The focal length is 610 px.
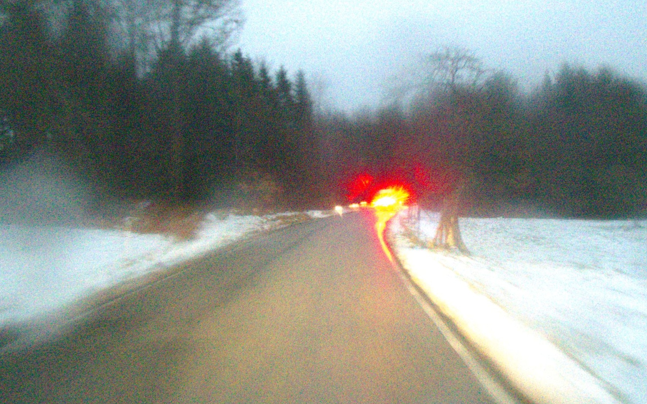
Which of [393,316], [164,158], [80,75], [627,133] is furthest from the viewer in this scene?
[627,133]

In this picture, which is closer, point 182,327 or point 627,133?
point 182,327

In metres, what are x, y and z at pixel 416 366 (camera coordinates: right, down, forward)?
(0.91, 1.53, 5.94)

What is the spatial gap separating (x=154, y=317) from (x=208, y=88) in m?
67.9

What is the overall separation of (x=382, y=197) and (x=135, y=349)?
2673 inches

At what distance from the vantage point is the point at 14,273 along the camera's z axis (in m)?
17.4

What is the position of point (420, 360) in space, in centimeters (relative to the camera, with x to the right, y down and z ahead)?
(98, 151, 612)

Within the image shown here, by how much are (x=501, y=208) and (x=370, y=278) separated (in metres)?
55.7

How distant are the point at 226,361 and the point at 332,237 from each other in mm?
18847

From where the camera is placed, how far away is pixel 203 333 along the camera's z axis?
7422mm

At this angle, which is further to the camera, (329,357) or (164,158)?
(164,158)

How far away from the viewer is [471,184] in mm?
22420

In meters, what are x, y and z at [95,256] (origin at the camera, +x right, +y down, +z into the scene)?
(-8.17, 1.85, 21.98)

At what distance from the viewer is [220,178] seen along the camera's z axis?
227 feet

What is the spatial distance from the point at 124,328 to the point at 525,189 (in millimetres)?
68031

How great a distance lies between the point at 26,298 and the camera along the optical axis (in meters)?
13.0

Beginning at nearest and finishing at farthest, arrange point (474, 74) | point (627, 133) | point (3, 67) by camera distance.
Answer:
point (474, 74) < point (3, 67) < point (627, 133)

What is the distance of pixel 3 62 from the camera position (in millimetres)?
31895

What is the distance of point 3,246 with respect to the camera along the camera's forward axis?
2515 centimetres

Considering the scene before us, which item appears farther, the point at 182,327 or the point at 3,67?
the point at 3,67

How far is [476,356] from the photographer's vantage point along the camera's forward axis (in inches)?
257

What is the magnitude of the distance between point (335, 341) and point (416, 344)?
0.91 m

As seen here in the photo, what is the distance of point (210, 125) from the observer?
70.7 metres
